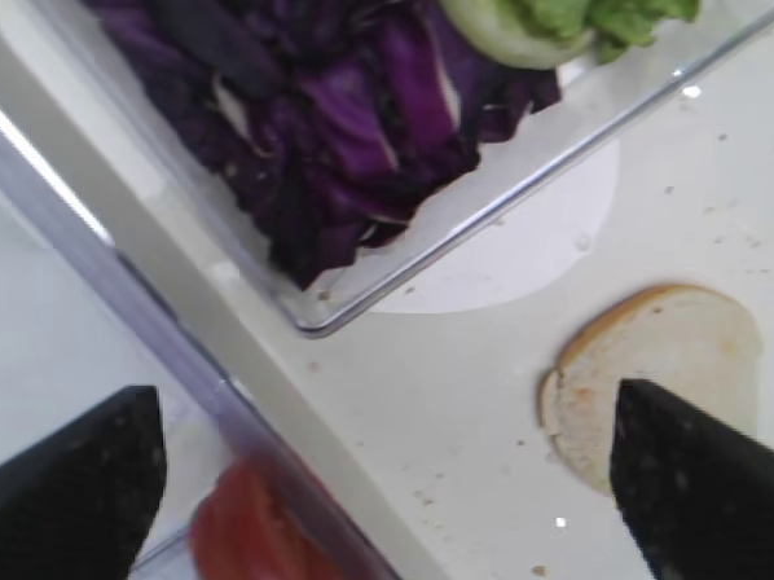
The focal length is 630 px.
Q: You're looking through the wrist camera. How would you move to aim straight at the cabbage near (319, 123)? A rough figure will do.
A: left by 2 cm, up by 5 cm
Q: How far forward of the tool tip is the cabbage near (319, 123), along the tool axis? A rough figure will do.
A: 8 cm
